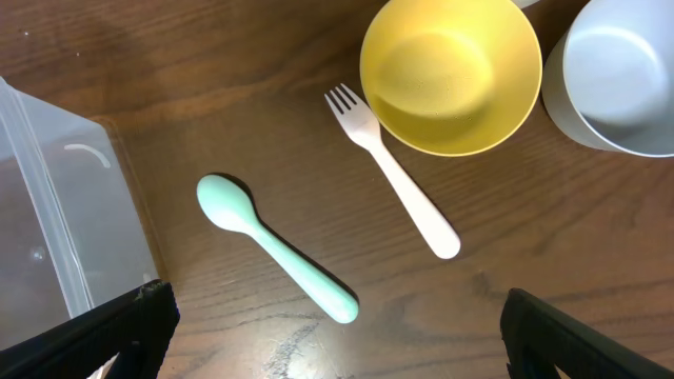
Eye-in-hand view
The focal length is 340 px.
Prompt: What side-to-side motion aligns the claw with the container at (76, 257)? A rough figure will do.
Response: Roughly 5 inches to the left for the container at (76, 257).

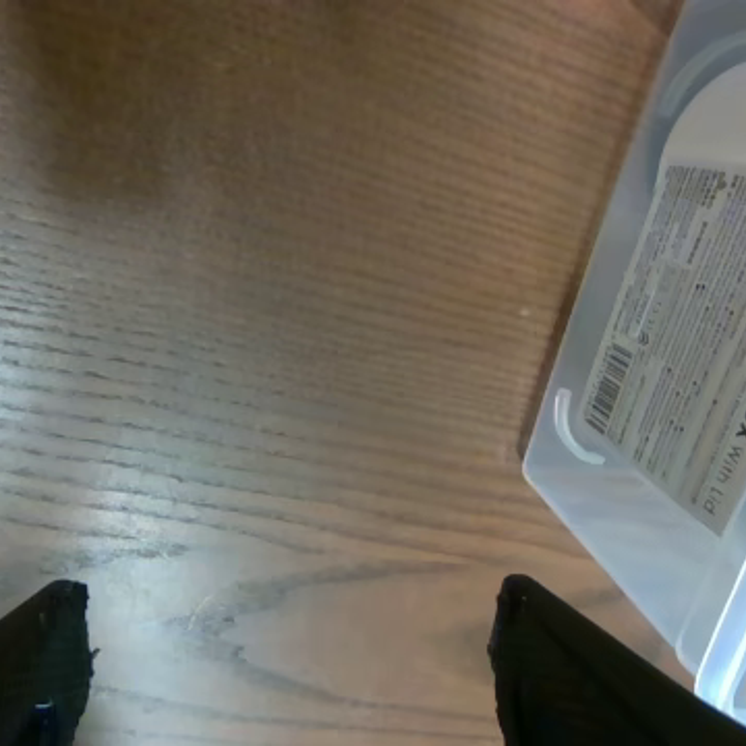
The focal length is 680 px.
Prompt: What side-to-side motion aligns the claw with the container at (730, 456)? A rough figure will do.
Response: Roughly 4 inches to the right for the container at (730, 456).

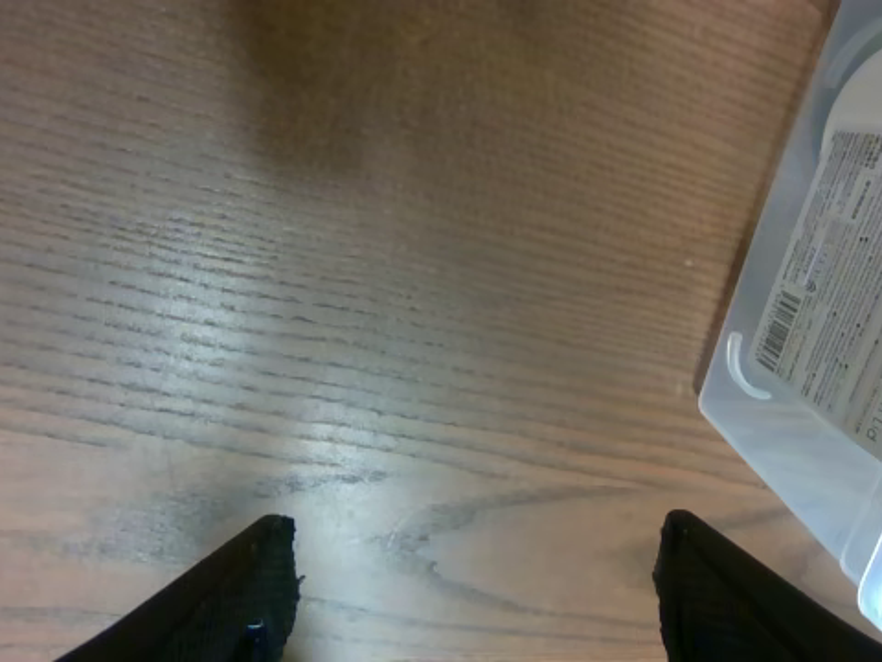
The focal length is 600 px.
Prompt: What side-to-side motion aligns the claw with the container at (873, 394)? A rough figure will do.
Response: Roughly 4 inches to the right for the container.

